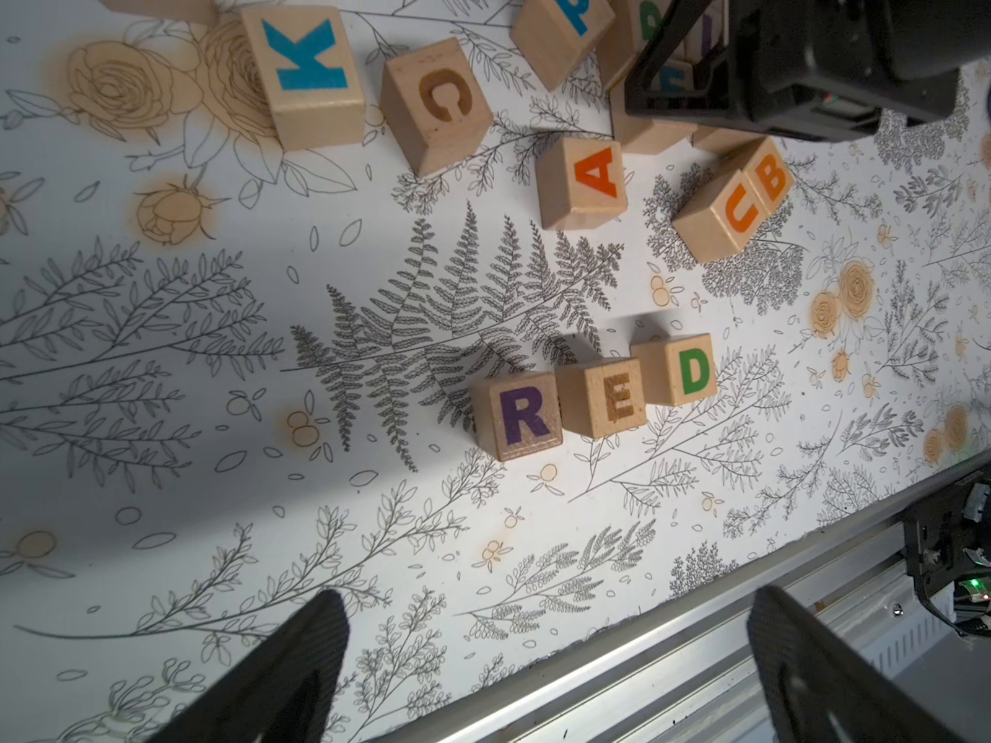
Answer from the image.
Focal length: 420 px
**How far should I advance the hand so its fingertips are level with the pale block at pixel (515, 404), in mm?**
80 millimeters

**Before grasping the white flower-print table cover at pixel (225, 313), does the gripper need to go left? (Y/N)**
Y

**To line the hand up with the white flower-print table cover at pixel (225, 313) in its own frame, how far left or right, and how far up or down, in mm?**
left: 115 millimeters / up: 37 millimeters

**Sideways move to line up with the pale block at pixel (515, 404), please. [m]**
left: 0.011 meters

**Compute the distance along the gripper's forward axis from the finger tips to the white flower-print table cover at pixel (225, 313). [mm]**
81 millimeters

